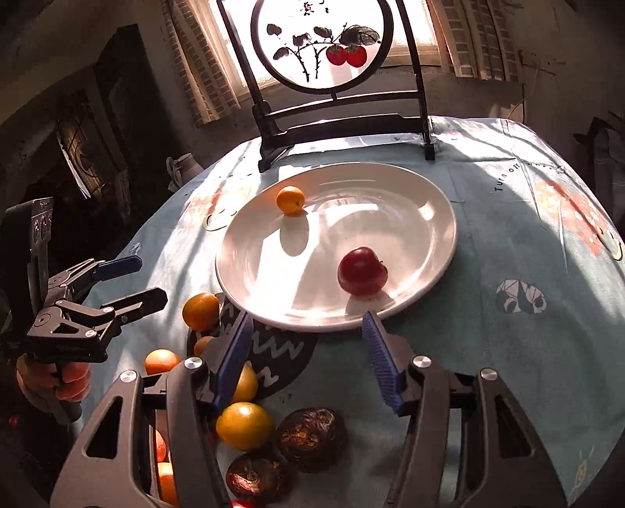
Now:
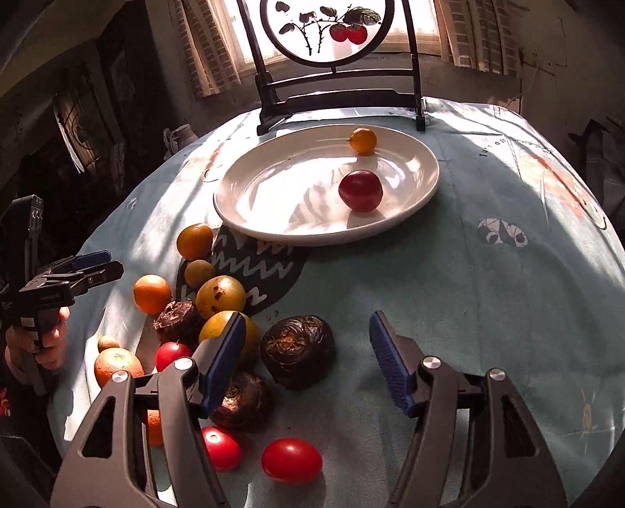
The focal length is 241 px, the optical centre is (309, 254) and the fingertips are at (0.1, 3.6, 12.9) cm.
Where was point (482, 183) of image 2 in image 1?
[499, 231]
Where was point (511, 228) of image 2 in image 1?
[531, 291]
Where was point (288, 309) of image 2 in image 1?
[300, 395]
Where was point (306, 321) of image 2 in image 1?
[318, 416]
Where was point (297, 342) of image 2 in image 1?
[310, 439]
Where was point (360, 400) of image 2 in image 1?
[373, 484]
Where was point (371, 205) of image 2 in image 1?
[375, 287]
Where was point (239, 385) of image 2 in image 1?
[258, 470]
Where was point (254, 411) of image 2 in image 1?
[274, 492]
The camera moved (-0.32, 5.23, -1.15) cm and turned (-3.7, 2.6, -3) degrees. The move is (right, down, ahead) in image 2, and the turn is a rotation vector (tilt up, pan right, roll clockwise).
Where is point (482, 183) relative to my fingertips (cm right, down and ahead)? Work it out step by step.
In image 1: (499, 231)
Lens distortion: too large to triangulate
Estimated depth ~ 20.6 cm
Right of the camera ~ 19.0 cm
Down from the camera ~ -7.8 cm
Offset = (right, down, depth) - fingertips = (19.0, -7.8, 20.6) - (0.1, 3.6, 12.9) = (18.9, -11.4, 7.7) cm
If I closed now, would that point be between the fingertips? no
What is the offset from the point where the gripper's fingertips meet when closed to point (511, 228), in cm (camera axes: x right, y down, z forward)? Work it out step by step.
In image 1: (531, 291)
Lens distortion: too large to triangulate
Estimated depth ~ 15.2 cm
Right of the camera ~ 17.5 cm
Down from the camera ~ -2.2 cm
Offset = (right, down, depth) - fingertips = (17.5, -2.2, 15.2) - (0.1, 3.6, 12.9) = (17.4, -5.8, 2.3) cm
If I closed now, would that point be between the fingertips? no
